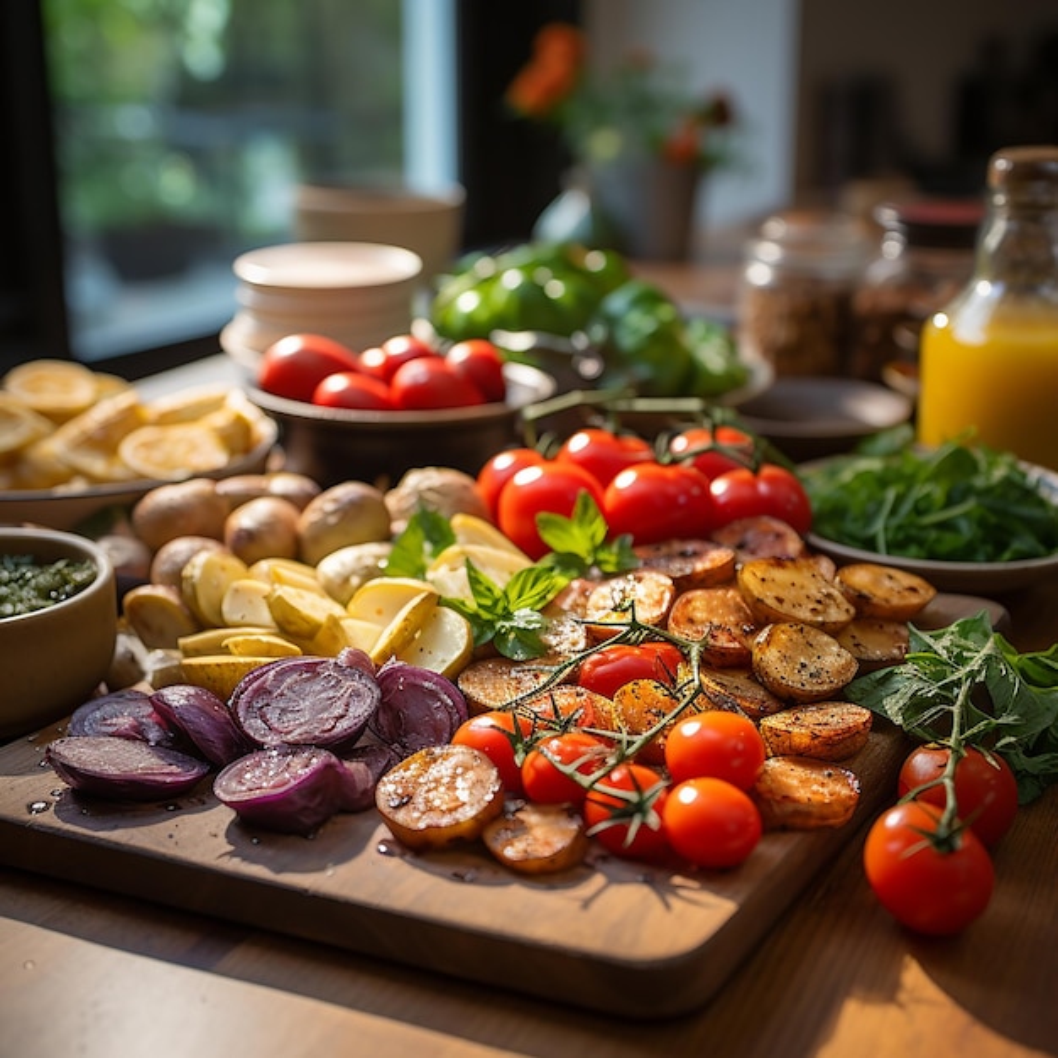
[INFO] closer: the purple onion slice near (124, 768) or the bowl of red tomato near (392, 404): the purple onion slice
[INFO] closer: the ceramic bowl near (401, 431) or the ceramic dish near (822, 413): the ceramic bowl
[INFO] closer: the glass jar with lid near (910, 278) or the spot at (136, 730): the spot at (136, 730)
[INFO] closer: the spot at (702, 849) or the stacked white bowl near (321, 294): the spot at (702, 849)
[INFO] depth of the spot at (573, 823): 856 mm
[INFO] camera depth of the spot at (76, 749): 891 mm
